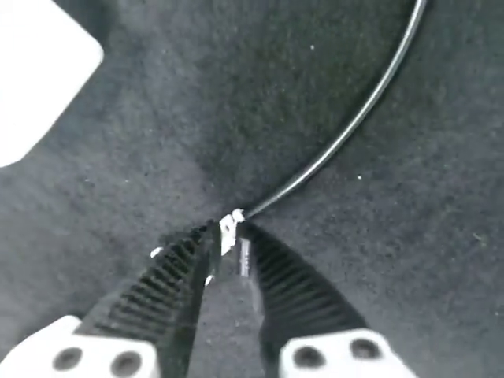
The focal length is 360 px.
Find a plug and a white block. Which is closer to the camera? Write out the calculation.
Plug: at (231, 227), depth ≈ 13.0 cm
White block: at (31, 78), depth ≈ 10.7 cm
Compare the depths: 10.7 < 13.0
Closer to the camera: white block
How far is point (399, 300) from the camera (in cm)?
13.7
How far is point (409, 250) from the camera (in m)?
0.127
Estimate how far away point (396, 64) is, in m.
0.101
